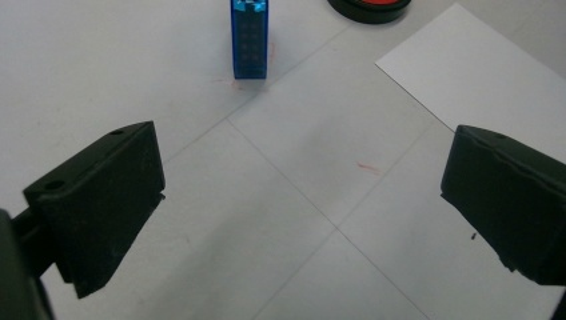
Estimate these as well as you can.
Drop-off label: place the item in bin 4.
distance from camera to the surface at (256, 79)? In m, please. 0.190 m
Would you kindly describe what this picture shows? Two dark gripper jaws are held apart over a pale surface marked with thin lines, with a shiny blue object, part of a round black and red item, and a white sheet towards the top.
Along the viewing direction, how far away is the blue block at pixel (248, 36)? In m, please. 0.159 m
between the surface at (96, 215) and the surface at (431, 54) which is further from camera the surface at (431, 54)
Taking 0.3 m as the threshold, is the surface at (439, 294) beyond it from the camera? no
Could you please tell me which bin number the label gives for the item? The label says the item should go in bin 4.
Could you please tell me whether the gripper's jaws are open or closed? They are open.
